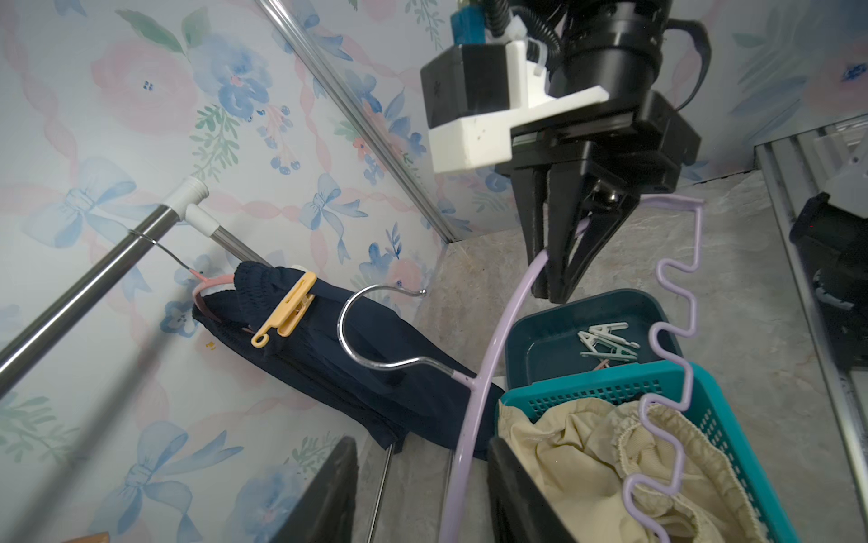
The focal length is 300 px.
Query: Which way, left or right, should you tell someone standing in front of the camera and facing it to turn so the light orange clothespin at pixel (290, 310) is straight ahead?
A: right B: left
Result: A
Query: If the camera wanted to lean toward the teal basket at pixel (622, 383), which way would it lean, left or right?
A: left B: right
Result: B
